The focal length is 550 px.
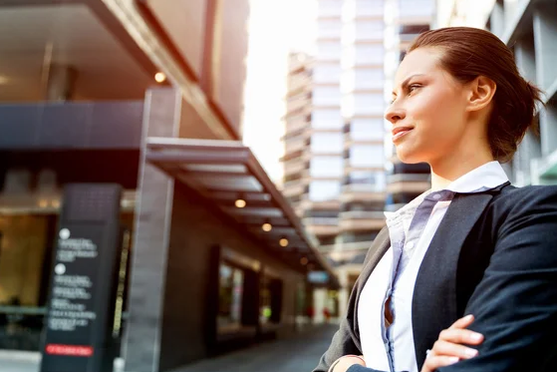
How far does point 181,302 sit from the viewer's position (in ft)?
37.3

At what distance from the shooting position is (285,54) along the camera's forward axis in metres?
66.7

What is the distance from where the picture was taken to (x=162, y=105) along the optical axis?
445 inches

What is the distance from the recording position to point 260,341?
20.3m

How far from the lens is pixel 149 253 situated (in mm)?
10579

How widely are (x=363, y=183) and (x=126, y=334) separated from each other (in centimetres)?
5019

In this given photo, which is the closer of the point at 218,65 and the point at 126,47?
the point at 126,47

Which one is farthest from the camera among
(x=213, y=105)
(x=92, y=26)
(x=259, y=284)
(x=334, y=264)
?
(x=334, y=264)

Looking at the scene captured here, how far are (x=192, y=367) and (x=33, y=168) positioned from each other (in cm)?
601

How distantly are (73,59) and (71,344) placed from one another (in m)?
8.11

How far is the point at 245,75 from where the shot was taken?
2040cm

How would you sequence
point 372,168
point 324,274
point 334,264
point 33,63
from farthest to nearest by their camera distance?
point 372,168
point 334,264
point 324,274
point 33,63

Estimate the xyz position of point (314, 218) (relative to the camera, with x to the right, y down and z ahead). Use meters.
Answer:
(4.12, 3.78, 62.76)

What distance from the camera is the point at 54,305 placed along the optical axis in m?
7.04

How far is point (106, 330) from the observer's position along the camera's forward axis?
274 inches

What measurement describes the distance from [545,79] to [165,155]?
715 cm

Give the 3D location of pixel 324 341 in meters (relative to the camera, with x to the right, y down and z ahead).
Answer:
(1.86, 6.30, 22.15)

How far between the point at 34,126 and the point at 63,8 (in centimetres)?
267

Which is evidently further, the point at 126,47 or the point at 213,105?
the point at 213,105

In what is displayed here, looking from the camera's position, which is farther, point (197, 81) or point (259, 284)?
point (259, 284)

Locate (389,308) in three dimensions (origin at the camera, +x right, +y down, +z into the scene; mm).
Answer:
(246, 272, 1215)

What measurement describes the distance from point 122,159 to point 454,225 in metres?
11.7

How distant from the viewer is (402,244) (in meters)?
1.28
